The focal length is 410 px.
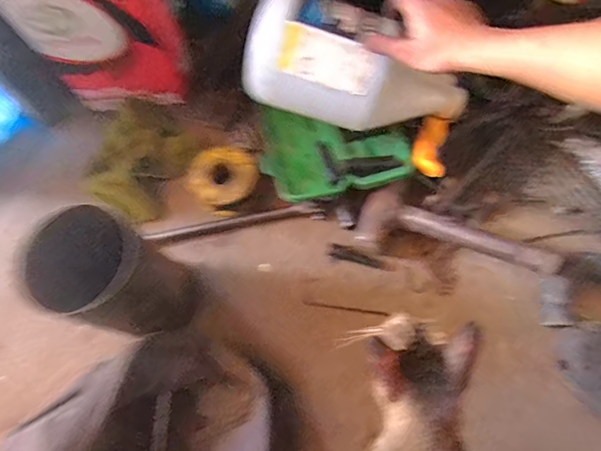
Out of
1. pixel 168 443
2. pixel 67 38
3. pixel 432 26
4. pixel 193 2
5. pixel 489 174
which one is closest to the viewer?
pixel 432 26

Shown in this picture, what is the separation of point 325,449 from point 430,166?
0.405 metres

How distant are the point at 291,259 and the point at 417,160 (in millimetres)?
237

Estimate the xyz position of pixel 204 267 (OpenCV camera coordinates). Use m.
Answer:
(-0.140, 0.062, 0.602)

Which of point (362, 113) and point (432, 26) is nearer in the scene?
point (432, 26)

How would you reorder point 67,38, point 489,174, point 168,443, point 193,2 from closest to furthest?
point 168,443 → point 67,38 → point 489,174 → point 193,2

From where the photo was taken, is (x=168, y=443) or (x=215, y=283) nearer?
(x=168, y=443)

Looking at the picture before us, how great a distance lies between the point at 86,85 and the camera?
25.58 inches

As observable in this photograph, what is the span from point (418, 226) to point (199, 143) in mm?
390

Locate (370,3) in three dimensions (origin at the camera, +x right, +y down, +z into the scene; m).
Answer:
(0.125, -0.395, 0.713)

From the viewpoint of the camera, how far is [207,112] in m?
0.689

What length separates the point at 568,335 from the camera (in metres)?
0.503

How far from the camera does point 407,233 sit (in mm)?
582

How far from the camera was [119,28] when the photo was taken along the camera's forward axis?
0.542 meters

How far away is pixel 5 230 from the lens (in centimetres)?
64.7

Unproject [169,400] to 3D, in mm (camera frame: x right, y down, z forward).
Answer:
(-159, 213, 504)

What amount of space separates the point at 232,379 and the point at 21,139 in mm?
559

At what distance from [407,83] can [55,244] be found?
456 millimetres

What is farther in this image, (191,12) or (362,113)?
(191,12)

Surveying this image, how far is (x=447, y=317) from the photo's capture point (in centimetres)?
55.6

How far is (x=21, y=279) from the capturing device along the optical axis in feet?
1.304

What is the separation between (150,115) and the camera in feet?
2.226

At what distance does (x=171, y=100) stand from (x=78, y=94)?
14.4cm
